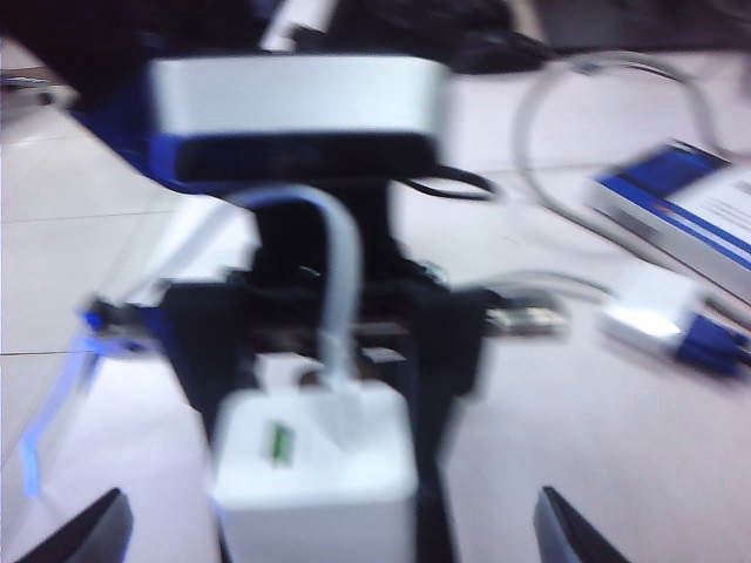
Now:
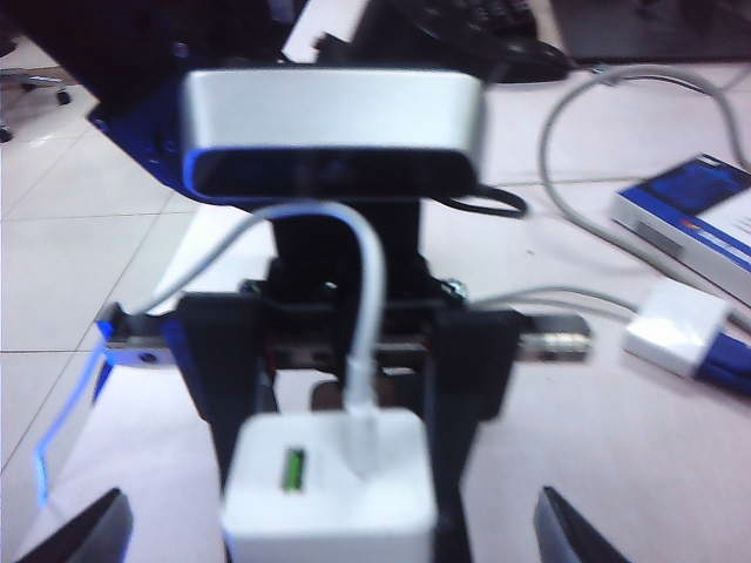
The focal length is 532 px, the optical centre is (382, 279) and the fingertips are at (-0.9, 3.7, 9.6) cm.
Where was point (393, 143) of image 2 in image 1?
[358, 126]
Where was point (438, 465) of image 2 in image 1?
[419, 438]
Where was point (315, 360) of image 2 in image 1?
[295, 342]
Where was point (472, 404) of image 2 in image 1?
[447, 379]
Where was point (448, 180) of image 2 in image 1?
[410, 160]
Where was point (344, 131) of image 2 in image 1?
[312, 116]
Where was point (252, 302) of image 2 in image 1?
[233, 287]
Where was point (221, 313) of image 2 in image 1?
[202, 299]
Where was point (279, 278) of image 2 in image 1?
[261, 266]
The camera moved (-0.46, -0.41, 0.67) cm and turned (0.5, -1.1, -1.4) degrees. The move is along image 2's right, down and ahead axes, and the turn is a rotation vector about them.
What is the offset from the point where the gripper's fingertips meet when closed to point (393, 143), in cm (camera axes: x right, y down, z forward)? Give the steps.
In image 1: (358, 126)
Lens distortion: small
With the camera's turn undone = (358, 126) rotated by (-0.5, 1.1, 1.4) degrees = (372, 131)
Parallax in x = 372 - 393 = -21 px
Pixels from centre = 372 - 382 = -10 px
Depth = (focal length * move right - pixels from centre * move ahead) / parallax = (532 * (-0.46) - (-10) * 0.67) / (-21) = (-244.72 - (-6.7)) / (-21) = -238.02 / (-21) = 11.3 cm
Right of the camera = (x - centre x) * depth / focal length = (393 - 382) * 11.3 / 532 = 0.2 cm
Down from the camera = (y - centre y) * depth / focal length = (143 - 279) * 11.3 / 532 = -2.9 cm
From the fingertips = (right, down, depth) - fingertips = (0.2, -2.9, 11.3) - (-0.9, 3.7, 9.6) = (1.1, -6.6, 1.7) cm
If I closed now, would that point be between the fingertips? no
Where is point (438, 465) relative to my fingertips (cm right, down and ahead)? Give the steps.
In image 1: (419, 438)
Lens distortion: small
With the camera's turn undone = (419, 438) rotated by (-0.5, 1.1, 1.4) degrees = (425, 444)
Parallax in y = 444 - 465 = -21 px
Pixels from centre = 444 - 279 = 165 px
Depth = (focal length * move down - pixels from centre * move ahead) / parallax = (532 * (-0.41) - 165 * 0.67) / (-21) = (-218.12 - 110.55) / (-21) = -328.67 / (-21) = 15.7 cm
Right of the camera = (x - centre x) * depth / focal length = (438 - 382) * 15.7 / 532 = 1.7 cm
Down from the camera = (y - centre y) * depth / focal length = (465 - 279) * 15.7 / 532 = 5.5 cm
From the fingertips = (right, down, depth) - fingertips = (1.7, 5.5, 15.7) - (-0.9, 3.7, 9.6) = (2.6, 1.8, 6.1) cm
If I closed now, would that point be between the fingertips? no
